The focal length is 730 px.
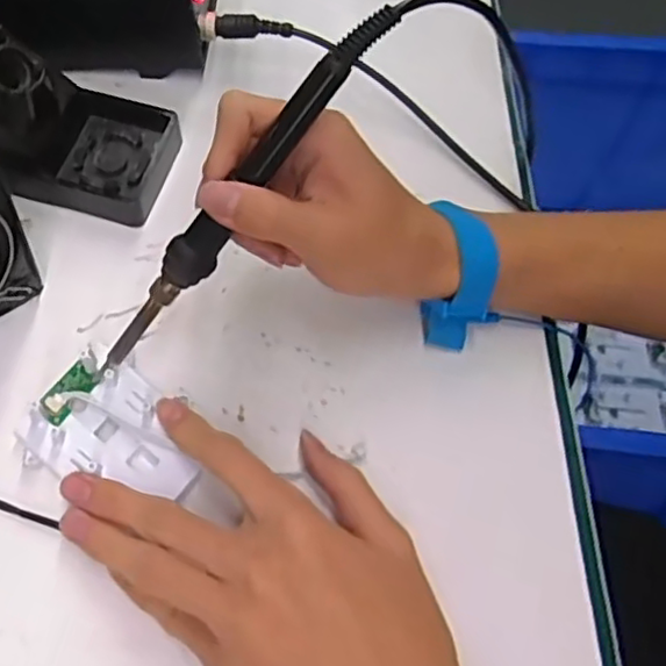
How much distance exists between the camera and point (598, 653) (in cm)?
33.8

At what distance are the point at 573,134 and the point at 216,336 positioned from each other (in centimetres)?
58.4

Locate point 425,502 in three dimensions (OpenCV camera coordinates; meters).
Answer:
(0.038, 0.073, 0.362)

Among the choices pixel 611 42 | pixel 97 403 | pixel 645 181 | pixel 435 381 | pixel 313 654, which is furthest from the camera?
pixel 645 181

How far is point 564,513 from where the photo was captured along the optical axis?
14.37 inches

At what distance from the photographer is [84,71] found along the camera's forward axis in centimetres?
44.3

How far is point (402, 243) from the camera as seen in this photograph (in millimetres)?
323

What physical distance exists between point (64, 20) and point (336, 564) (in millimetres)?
333

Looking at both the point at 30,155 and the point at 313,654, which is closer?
the point at 313,654

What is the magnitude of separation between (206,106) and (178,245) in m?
0.159

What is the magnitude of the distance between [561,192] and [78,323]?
0.686 m

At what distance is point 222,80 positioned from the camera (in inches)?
17.46

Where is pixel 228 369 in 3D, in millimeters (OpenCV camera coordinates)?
(-55, 17, 380)

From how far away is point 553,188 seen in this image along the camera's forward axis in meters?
0.907

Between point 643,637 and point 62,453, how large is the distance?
414 millimetres

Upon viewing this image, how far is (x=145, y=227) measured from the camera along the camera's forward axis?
400mm

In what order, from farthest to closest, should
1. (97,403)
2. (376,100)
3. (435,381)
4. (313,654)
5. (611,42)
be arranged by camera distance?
1. (611,42)
2. (376,100)
3. (435,381)
4. (97,403)
5. (313,654)

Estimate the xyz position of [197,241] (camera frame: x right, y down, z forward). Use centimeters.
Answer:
(-5.9, -3.9, 30.7)

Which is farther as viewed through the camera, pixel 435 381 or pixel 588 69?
pixel 588 69

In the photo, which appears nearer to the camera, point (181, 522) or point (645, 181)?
point (181, 522)

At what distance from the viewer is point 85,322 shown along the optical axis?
0.377 metres

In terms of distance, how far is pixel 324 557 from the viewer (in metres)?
0.302

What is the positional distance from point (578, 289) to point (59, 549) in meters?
0.268
